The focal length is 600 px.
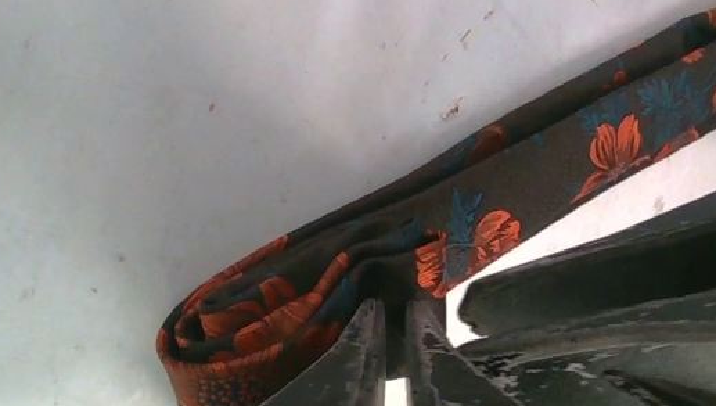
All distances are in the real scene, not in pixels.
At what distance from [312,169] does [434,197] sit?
3.6 centimetres

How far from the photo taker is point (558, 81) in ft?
0.676

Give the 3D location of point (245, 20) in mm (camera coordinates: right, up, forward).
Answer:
(-24, 40, 135)

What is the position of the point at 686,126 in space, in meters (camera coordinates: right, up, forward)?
(0.137, 0.032, 0.240)

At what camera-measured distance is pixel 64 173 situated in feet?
0.391

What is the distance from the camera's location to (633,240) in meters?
0.132

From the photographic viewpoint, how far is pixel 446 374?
92mm

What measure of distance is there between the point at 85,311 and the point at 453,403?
3.30 inches

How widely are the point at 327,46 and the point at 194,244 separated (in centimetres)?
5.7

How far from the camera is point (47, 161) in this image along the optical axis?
0.117 meters

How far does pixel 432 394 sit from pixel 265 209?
75 millimetres

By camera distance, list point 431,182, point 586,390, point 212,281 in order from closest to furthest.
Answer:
point 586,390 < point 212,281 < point 431,182

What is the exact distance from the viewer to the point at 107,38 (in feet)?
0.391

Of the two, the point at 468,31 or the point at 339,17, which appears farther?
the point at 468,31

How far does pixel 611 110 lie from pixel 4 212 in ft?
0.603

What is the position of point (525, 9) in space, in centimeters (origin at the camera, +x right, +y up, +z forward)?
(5.3, 6.1, 18.9)

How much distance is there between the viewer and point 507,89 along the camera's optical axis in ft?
0.627

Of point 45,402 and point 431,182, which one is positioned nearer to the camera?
point 45,402

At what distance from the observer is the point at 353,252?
140 millimetres

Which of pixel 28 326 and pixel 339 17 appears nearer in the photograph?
pixel 28 326

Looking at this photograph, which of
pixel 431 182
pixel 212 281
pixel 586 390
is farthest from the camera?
pixel 431 182

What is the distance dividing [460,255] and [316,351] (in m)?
0.065

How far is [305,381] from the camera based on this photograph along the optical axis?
0.091 m
